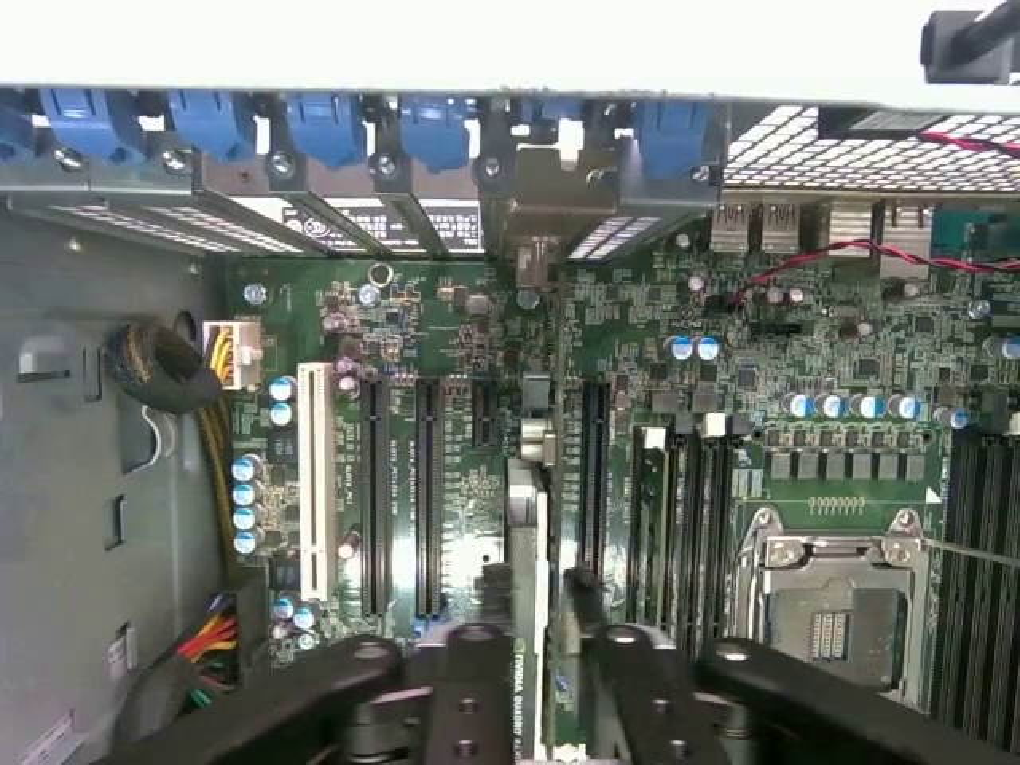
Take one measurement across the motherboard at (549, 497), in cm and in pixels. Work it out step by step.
Real size ≈ 26.9 cm
Edges: (241, 515), (949, 475)
Size in pixels = √((949 − 241)² + (515 − 475)²) = 709 px
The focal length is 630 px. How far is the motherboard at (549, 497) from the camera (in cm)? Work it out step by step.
Distance from the camera = focal length × real size ÷ size in pixels = 630 × 26.9 ÷ 709 = 23.9 cm
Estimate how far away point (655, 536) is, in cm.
23.8
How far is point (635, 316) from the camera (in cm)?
23.2
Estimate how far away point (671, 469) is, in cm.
23.5
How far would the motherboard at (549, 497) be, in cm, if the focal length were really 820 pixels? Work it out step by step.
Distance from the camera = focal length × real size ÷ size in pixels = 820 × 26.9 ÷ 709 = 31.1 cm
